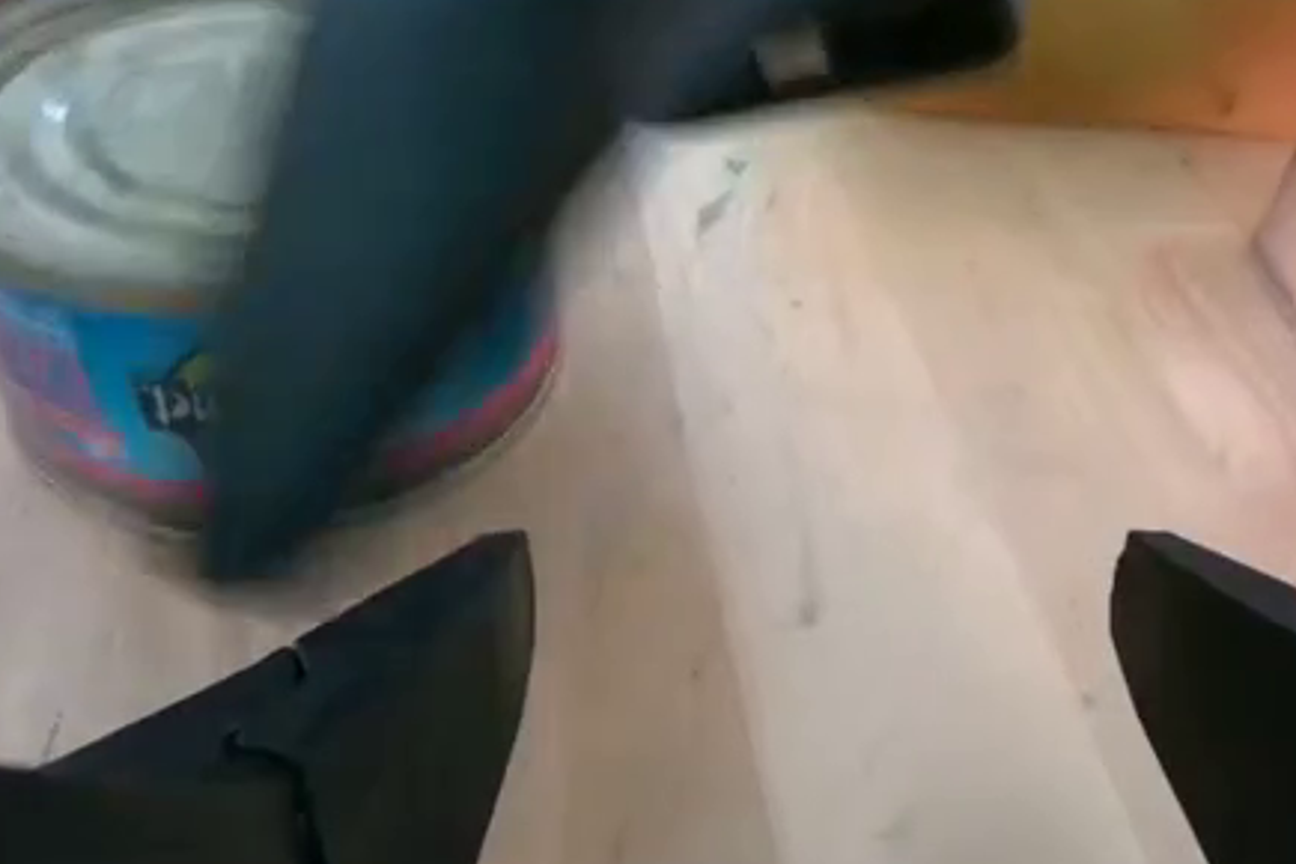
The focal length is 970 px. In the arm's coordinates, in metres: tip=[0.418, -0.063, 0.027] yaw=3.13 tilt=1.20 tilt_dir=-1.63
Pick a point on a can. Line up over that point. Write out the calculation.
Can: at (37, 308)
Going straight down, the gripper lands at: (778, 692)
Gap right in the picture ≈ -0.086 m
Gap up in the picture ≈ 0.014 m
Picture right, in the arm's axes = (cos(yaw), sin(yaw)) = (cos(3.13), sin(3.13)) = (-1.000, 0.012)
Picture up, in the arm's axes = (-sin(yaw), cos(yaw)) = (-0.012, -1.000)
Move = gap right * picture right + gap up * picture up = -0.086 * (-1.000, 0.012) + 0.014 * (-0.012, -1.000) = (0.086, -0.015) m
New position = tip + move = (0.418, -0.063) + (0.086, -0.015) = (0.504, -0.078) m
Distance to move = sqrt(0.086^2 + (-0.015)^2) = 0.087 m
Lined up before moving (within 0.02 m)? 0.087 >= 0.02, so no
